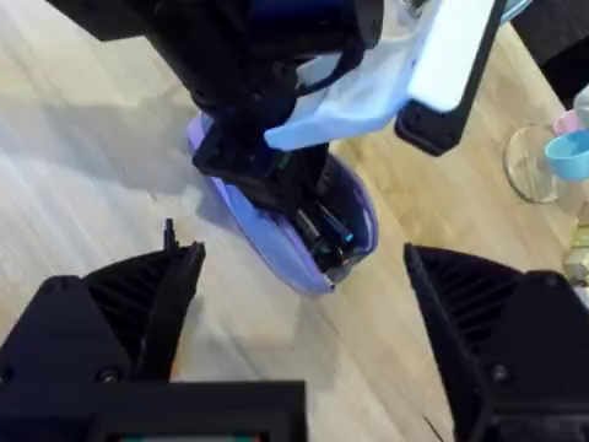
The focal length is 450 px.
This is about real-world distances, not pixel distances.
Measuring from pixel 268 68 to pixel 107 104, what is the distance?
265mm

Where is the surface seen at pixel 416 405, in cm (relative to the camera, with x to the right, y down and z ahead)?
(13.3, 20.1, 48.9)

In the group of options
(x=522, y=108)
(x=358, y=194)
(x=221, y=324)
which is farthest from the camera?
(x=522, y=108)

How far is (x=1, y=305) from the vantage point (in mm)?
394

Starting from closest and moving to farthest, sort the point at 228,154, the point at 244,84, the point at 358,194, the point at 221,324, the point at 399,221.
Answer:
1. the point at 244,84
2. the point at 228,154
3. the point at 358,194
4. the point at 221,324
5. the point at 399,221

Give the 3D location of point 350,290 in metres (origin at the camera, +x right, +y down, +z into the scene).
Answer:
(0.060, 0.075, 0.486)

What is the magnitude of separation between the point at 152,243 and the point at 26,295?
0.377 ft

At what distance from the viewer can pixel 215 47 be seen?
8.88 inches

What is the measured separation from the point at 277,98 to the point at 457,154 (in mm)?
365

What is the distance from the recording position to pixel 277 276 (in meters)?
0.465

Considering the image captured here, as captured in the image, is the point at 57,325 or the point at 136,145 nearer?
the point at 57,325

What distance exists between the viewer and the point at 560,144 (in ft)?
1.617

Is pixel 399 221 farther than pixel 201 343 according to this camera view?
Yes

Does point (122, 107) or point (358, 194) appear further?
point (122, 107)

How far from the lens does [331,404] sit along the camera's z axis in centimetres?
46.3

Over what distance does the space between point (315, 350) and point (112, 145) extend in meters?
0.289

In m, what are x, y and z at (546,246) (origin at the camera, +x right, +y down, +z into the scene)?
(0.322, 0.032, 0.570)

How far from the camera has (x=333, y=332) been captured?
474 millimetres

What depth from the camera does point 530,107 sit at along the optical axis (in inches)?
23.51

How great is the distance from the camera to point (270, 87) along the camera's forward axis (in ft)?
0.814

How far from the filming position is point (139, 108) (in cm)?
45.1

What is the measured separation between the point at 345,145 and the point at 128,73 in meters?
0.241

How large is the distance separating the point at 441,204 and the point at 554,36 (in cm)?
167.9
